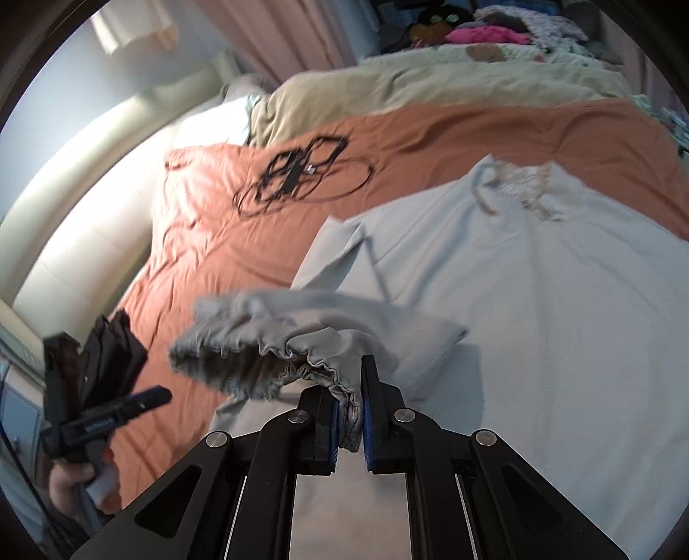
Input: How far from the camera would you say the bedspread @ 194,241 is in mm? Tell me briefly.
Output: 654 mm from the camera.
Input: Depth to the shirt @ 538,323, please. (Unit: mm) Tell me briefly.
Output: Around 216 mm.
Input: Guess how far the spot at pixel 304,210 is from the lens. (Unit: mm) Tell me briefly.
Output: 532 mm from the camera.
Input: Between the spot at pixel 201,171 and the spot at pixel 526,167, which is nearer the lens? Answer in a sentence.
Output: The spot at pixel 526,167 is closest.
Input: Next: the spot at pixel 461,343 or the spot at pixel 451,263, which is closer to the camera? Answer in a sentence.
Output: The closer one is the spot at pixel 461,343.
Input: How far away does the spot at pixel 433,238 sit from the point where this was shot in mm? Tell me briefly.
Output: 327 mm.
